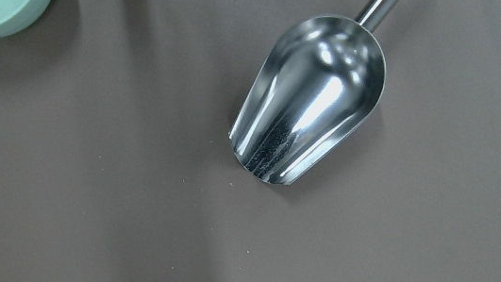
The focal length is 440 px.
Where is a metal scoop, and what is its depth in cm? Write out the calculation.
Location: (319, 83)
Endpoints: (282, 36), (379, 95)
Span in the image = sqrt((379 - 282)**2 + (95 - 36)**2) = 114 px
Actual span ~ 9.3 cm
Distance = focal length * actual span / span in the image = 440 * 9.3 / 114 = 35.9 cm
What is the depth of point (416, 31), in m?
0.38
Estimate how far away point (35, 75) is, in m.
0.42
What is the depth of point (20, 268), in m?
0.41
